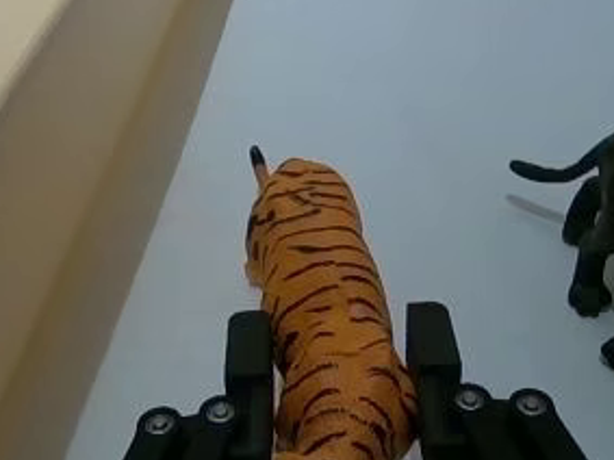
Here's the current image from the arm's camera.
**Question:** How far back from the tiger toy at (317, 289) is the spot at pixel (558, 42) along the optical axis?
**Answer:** 144 mm

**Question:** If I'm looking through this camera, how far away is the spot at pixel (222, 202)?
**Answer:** 255 mm

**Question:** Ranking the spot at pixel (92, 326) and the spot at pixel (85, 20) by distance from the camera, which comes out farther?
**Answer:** The spot at pixel (92, 326)

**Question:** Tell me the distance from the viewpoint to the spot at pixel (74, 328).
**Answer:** 227 mm

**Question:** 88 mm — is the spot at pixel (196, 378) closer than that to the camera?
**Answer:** No

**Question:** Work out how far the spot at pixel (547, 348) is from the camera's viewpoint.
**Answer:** 230 mm

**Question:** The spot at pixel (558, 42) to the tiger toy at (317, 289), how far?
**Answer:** 190 mm

